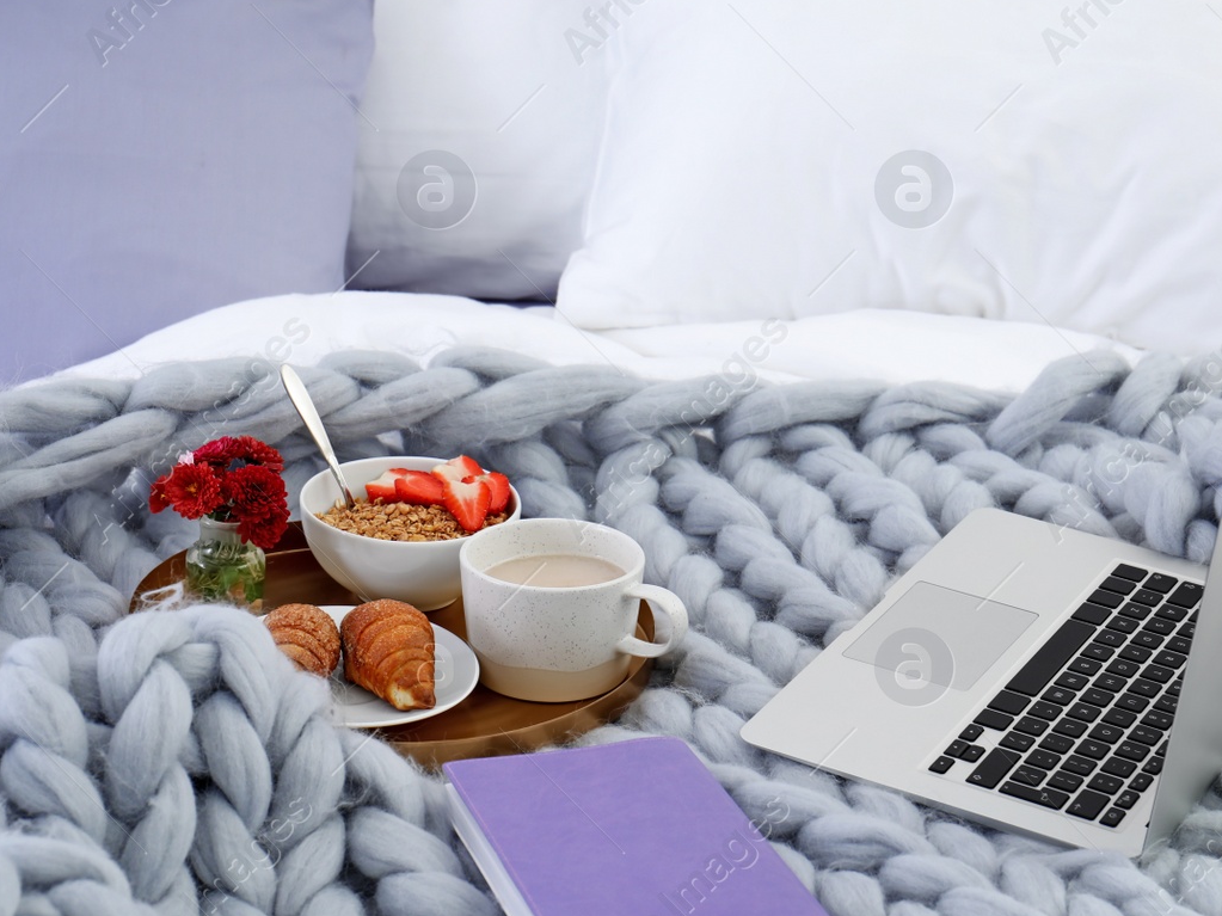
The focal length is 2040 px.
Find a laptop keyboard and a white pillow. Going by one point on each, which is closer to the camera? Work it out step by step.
Laptop keyboard: at (1087, 702), depth ≈ 111.7 cm
White pillow: at (1009, 102), depth ≈ 160.5 cm
Comparison: 111.7 < 160.5
Closer to the camera: laptop keyboard
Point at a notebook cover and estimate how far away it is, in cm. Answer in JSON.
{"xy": [633, 852], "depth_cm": 96.7}
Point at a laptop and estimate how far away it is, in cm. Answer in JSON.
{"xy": [1105, 639], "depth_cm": 117.0}
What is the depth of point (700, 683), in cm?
113.2
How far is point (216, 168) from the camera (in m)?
1.654
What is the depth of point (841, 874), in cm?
97.7
